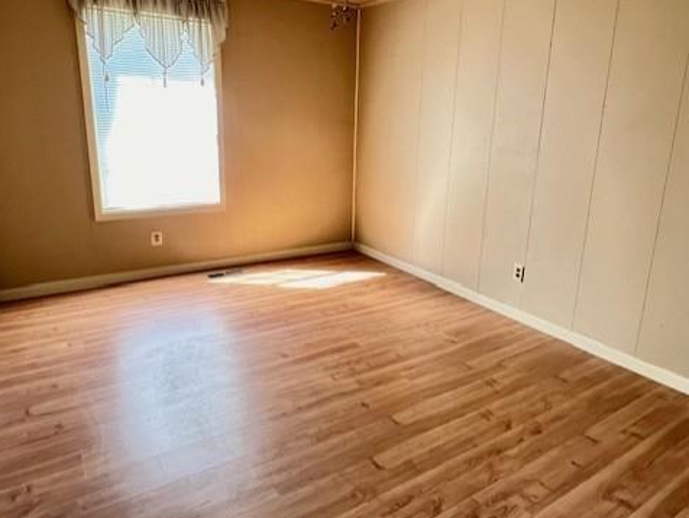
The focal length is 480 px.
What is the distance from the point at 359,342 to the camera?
3.05 m

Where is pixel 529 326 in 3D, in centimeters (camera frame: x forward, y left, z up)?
(328, -128, -46)

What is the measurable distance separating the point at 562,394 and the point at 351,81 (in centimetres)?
342

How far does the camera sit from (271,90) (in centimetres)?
424

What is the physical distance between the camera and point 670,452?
2083 millimetres

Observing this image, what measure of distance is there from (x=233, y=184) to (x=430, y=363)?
2.48 metres

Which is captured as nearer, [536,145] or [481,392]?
[481,392]

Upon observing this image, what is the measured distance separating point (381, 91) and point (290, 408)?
310 centimetres

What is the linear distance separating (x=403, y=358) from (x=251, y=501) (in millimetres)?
1279

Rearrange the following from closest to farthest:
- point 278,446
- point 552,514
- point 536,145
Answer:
point 552,514 → point 278,446 → point 536,145

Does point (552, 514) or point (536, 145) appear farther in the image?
point (536, 145)

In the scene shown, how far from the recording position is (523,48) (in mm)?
3020

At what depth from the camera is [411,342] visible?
3.06m

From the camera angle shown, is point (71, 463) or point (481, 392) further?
point (481, 392)

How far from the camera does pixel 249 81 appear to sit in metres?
4.12

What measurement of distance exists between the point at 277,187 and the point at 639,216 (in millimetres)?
3031

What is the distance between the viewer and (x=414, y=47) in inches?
153

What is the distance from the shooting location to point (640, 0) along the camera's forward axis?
238 cm

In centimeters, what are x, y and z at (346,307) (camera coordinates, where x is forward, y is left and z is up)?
(359, -2, -35)

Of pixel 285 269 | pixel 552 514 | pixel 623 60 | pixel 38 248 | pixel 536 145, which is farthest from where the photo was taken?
pixel 285 269

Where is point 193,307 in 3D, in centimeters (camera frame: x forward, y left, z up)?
(357, 110, -35)

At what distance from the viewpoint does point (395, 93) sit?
419 centimetres

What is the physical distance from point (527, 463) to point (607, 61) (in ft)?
7.16
